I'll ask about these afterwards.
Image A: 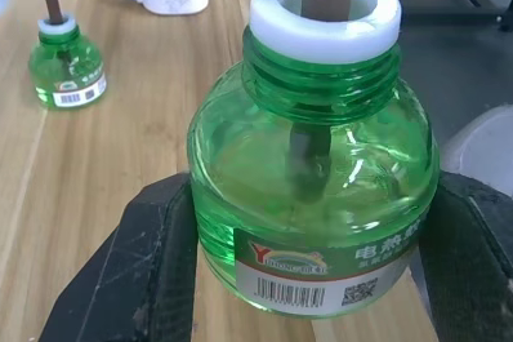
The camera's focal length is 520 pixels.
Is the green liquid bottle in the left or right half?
left
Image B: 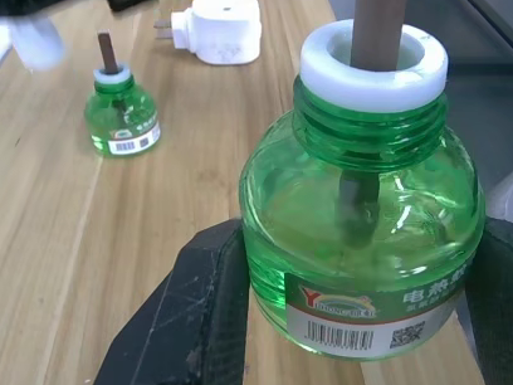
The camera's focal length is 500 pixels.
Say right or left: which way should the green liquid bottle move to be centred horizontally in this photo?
right
